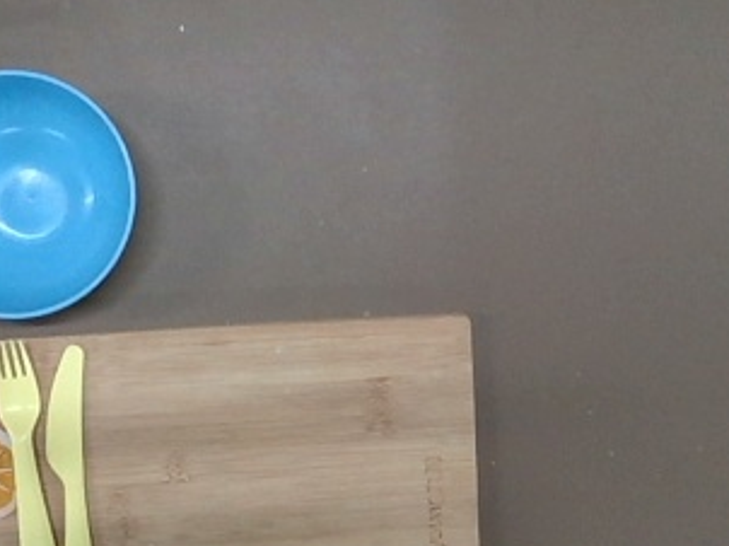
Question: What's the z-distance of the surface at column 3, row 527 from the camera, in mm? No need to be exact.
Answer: about 529 mm

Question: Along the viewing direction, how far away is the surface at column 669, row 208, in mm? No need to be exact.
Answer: about 604 mm

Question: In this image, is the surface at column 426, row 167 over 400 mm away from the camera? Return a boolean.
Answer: true

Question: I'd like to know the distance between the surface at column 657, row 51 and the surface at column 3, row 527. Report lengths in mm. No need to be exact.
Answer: about 488 mm

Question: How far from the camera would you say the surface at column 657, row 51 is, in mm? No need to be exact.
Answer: about 599 mm

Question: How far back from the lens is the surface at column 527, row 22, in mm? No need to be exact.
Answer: about 585 mm

